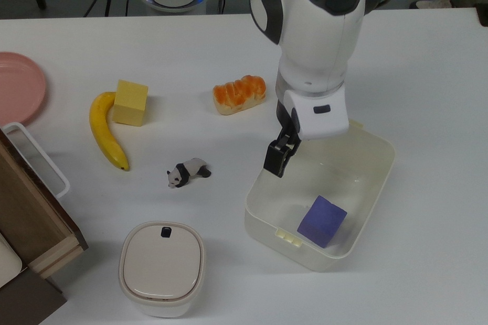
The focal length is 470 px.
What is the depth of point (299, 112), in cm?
60.0
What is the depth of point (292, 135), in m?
0.69
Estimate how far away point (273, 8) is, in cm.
55.8
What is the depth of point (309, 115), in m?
0.60
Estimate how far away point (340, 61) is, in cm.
54.6
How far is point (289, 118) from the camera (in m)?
0.67
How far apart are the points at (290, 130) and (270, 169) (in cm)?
7.8
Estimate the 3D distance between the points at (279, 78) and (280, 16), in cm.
8.7
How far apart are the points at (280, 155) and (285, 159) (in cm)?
4.5
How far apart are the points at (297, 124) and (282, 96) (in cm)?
5.0
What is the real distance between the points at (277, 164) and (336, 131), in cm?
13.3
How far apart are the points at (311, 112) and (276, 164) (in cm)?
13.4
